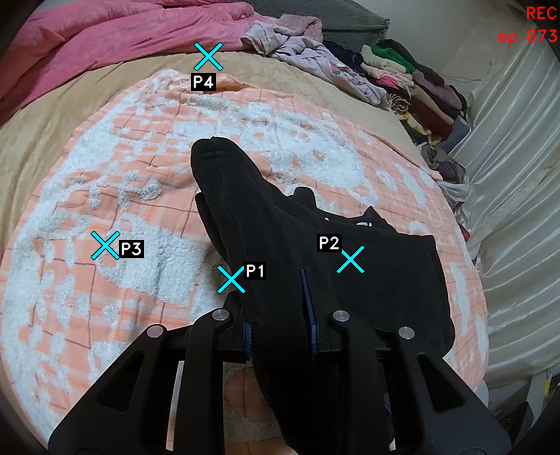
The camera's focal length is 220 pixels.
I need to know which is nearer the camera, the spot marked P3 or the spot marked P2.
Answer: The spot marked P3 is the nearer one.
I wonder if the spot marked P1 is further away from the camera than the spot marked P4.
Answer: no
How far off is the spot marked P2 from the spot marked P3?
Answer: They're about 0.263 m apart.
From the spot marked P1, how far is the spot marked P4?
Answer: Close to 0.648 m.
